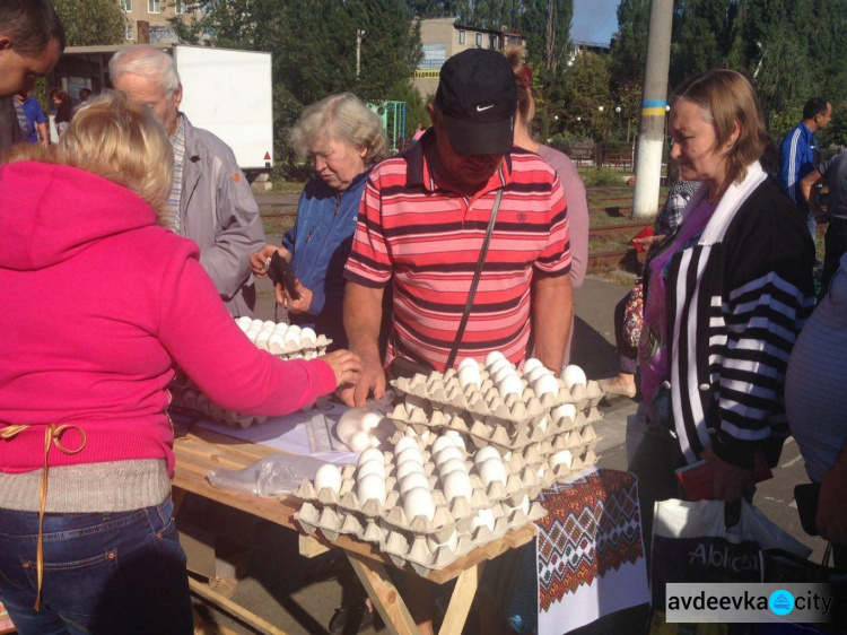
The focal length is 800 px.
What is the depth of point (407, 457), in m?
2.203
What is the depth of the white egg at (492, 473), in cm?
212.5
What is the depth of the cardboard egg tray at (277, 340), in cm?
311.9
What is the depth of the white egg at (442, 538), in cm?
195.8
